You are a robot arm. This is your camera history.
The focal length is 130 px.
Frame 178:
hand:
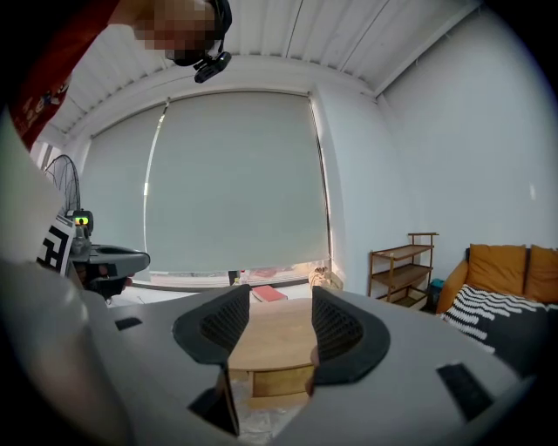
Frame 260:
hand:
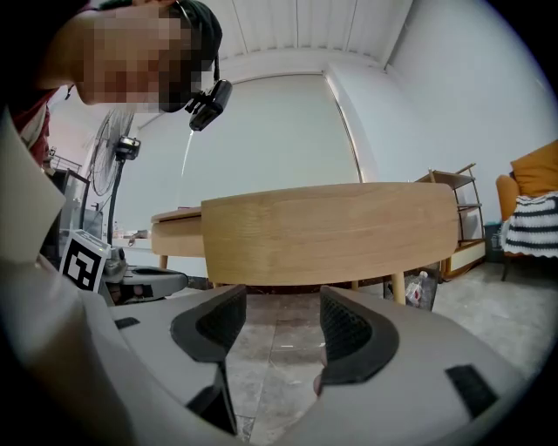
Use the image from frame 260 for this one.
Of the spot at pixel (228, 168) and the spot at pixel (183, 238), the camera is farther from the spot at pixel (228, 168).
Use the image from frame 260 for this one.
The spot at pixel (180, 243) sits 33.6 cm from the camera.
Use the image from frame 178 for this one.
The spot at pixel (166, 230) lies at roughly 92.9 cm from the camera.
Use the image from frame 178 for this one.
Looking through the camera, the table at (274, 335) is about 51.3 cm away.
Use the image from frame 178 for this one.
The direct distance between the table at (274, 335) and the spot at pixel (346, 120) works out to 186.2 cm.
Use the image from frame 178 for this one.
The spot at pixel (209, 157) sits 102.7 cm from the camera.
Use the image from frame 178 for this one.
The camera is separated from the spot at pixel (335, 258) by 117.3 cm.
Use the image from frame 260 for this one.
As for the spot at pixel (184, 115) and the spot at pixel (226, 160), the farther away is the spot at pixel (184, 115).
